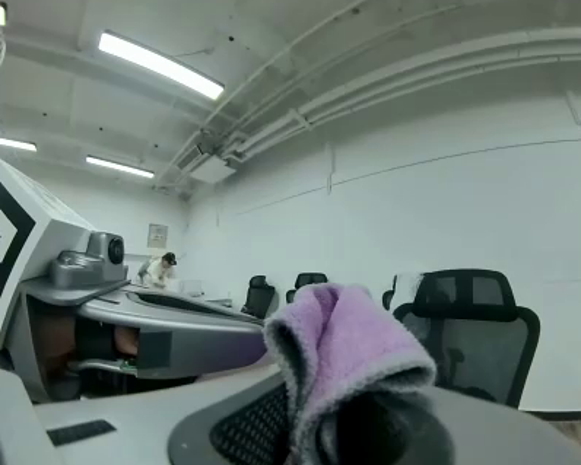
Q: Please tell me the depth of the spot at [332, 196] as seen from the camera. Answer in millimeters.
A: Close to 2425 millimeters.
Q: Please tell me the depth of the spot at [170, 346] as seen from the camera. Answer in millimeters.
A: Close to 96 millimeters.
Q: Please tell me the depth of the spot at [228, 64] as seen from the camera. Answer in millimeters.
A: Close to 2393 millimeters.
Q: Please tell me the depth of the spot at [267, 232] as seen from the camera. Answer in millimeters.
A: Close to 3090 millimeters.
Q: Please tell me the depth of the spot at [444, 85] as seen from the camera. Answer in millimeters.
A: Close to 1679 millimeters.
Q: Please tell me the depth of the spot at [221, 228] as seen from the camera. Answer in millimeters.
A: Close to 4111 millimeters.
